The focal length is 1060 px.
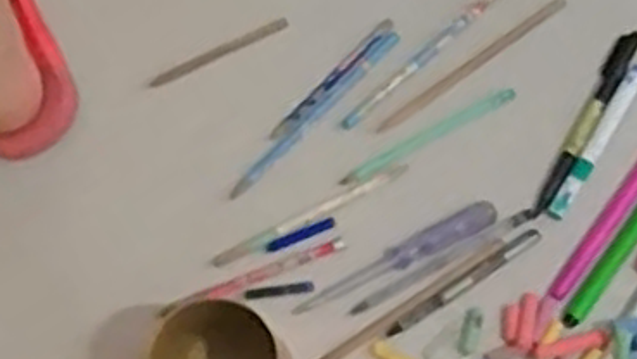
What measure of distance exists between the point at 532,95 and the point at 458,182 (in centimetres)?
8.4

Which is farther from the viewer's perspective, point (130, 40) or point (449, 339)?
point (130, 40)

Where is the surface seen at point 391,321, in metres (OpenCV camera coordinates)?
(0.049, 0.096, 0.716)

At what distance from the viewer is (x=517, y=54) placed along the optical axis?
0.761 metres

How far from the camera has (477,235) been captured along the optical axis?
0.723 metres

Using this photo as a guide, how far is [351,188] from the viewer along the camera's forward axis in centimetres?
74.0

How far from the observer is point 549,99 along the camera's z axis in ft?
2.456

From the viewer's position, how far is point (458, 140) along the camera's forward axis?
0.745 metres

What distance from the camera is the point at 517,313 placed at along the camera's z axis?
2.331ft

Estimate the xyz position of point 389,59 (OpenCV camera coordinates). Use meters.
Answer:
(0.051, -0.087, 0.766)

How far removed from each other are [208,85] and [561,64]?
0.841 ft

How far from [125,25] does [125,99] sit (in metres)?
0.063

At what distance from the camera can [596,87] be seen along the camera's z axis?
746mm

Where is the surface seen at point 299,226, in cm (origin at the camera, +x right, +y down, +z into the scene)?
(-1.3, 3.3, 73.5)

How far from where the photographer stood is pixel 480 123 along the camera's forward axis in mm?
749

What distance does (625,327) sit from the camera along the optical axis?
699 mm

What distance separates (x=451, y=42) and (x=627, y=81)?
0.422 ft

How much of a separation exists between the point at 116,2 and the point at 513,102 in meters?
0.307

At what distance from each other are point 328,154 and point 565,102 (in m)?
0.172
